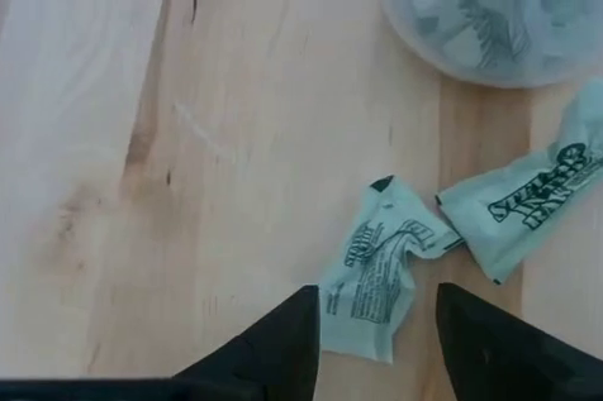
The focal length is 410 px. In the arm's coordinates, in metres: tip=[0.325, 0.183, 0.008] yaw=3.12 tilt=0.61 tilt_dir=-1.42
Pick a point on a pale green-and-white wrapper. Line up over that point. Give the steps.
Pale green-and-white wrapper: at (365, 283)
Spot straight below the gripper: (383, 303)
Error right in the image ~ -0.004 m
Error up in the image ~ 0.005 m
Image right, in the arm's axes = (cos(yaw), sin(yaw)) = (cos(3.12), sin(3.12)) = (-1.000, 0.022)
Image up, in the arm's axes = (-sin(yaw), cos(yaw)) = (-0.022, -1.000)
Move = error right * image right + error up * image up = -0.004 * (-1.000, 0.022) + 0.005 * (-0.022, -1.000) = (0.004, -0.005) m
Target = tip + move = (0.325, 0.183) + (0.004, -0.005) = (0.329, 0.178) m
Length of the move = sqrt(0.004**2 + (-0.005)**2) = 0.006 m
Lined up before moving (within 0.02 m)? 0.006 < 0.02, so yes
